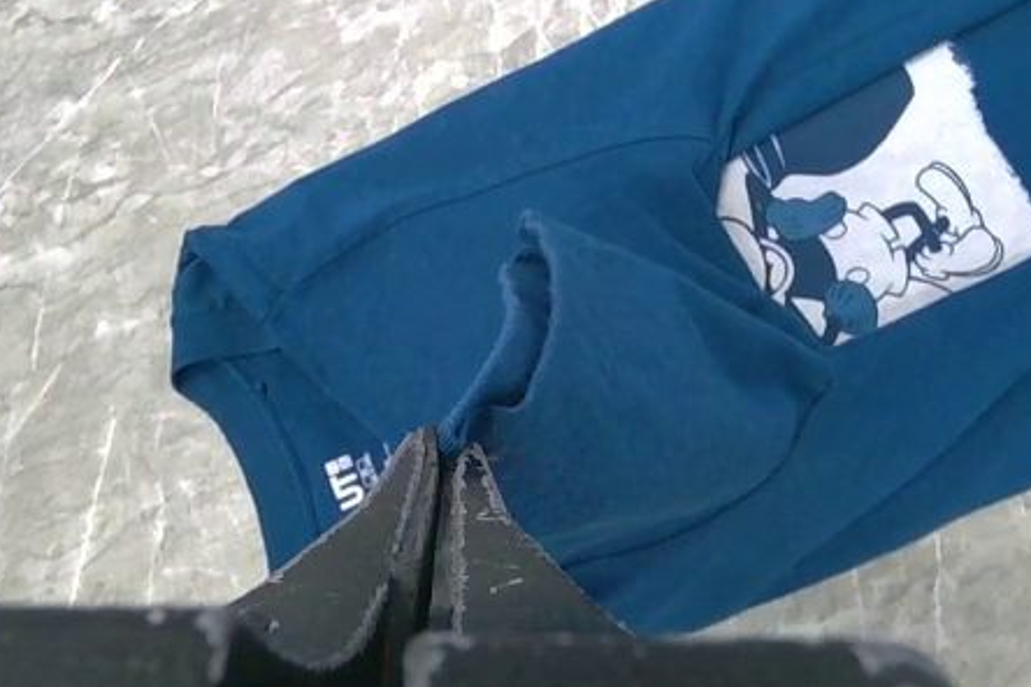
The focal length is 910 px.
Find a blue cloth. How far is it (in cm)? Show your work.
Location: (783, 275)
Opposite edges: (656, 0), (928, 531)
Apparent size = √((928 - 656)² + (531 - 0)²) = 597 px
Actual size ≈ 24.8 cm
Depth = focal length · actual size / apparent size = 910 · 24.8 / 597 = 37.8 cm
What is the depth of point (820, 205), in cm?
37.6
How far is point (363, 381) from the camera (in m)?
0.392
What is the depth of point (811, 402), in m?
0.345
